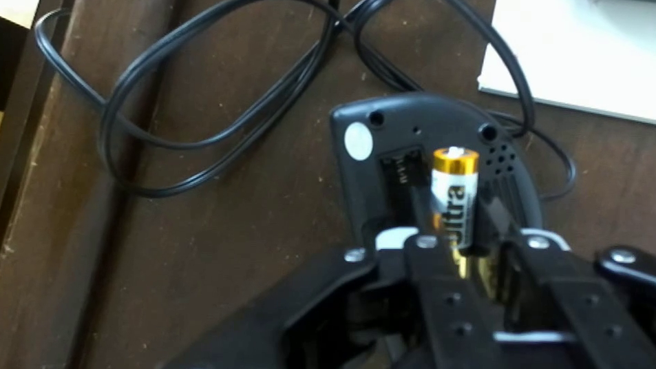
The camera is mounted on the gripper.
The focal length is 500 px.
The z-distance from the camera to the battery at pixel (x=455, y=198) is 0.151 m.
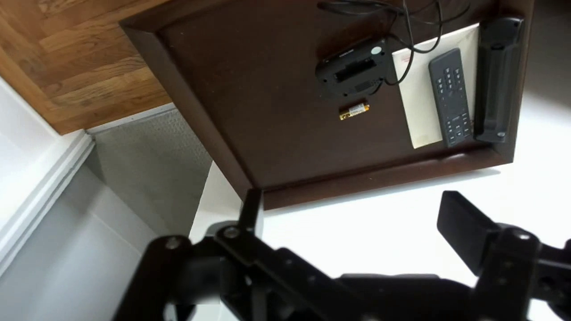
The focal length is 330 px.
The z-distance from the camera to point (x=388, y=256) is 0.557 m.
